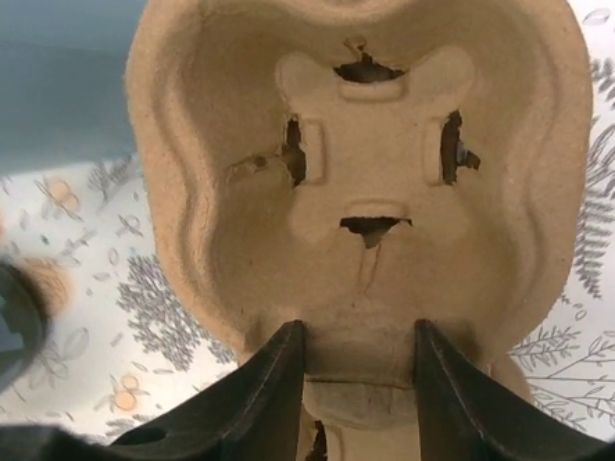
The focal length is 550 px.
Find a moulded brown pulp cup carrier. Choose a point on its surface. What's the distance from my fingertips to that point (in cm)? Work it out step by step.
Where the fingertips would meet: at (360, 334), depth ≈ 14.9 cm
Moulded brown pulp cup carrier: at (360, 99), depth ≈ 15.6 cm
Ahead = object depth − fingertip depth = 15.6 − 14.9 = 0.7 cm
Right of the fingertips ≈ 0.0 cm
Down from the fingertips ≈ -6.6 cm
Distance = √(ahead² + right² + down²) = √(0.7² + 0.0² + (-6.6)²) = 6.6 cm
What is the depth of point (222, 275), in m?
0.148
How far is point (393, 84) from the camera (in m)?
0.154
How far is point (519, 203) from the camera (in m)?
0.125
